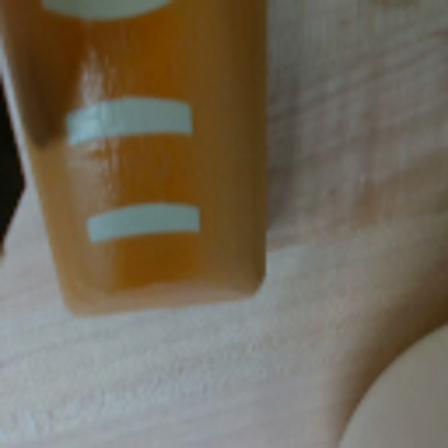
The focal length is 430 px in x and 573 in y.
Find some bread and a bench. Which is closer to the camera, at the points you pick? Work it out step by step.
Bread: at (148, 148), depth ≈ 7.5 cm
Bench: at (334, 194), depth ≈ 10.8 cm
Depths: 7.5 < 10.8
Closer to the camera: bread
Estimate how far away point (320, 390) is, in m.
0.135
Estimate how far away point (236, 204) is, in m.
0.084
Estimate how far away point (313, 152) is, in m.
0.103
